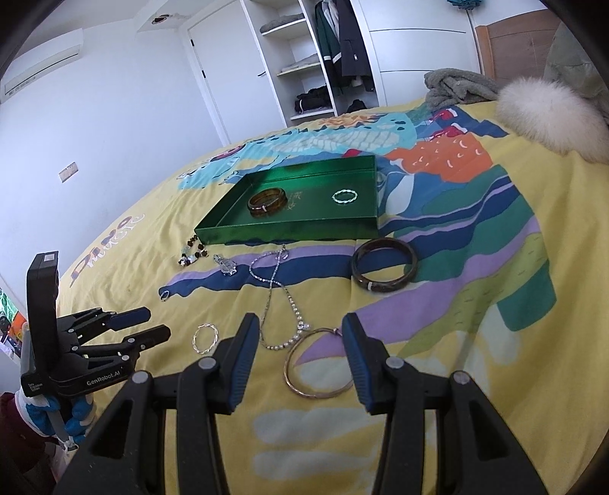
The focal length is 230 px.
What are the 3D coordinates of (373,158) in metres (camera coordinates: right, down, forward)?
(0.141, -0.189, 0.410)

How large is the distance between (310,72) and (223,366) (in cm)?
221.6

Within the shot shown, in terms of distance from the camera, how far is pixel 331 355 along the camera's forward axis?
0.191 meters

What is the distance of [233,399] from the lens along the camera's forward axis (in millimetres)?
62

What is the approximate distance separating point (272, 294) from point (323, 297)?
61 mm

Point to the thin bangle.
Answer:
[300,388]

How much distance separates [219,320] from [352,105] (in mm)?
1795

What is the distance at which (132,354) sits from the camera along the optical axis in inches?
5.96

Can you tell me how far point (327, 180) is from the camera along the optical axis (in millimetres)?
446

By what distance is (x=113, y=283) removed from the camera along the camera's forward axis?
16.04 inches

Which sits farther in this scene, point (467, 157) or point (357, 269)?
point (467, 157)

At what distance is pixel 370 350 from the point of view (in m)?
0.085

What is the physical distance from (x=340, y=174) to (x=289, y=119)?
56.24 inches

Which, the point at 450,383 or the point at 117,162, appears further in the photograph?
the point at 117,162

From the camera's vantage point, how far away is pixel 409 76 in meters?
1.002

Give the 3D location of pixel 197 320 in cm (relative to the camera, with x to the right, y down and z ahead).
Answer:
(-13.2, 8.1, 26.9)

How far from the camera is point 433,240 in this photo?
0.781ft

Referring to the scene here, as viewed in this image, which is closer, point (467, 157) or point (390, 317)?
point (390, 317)
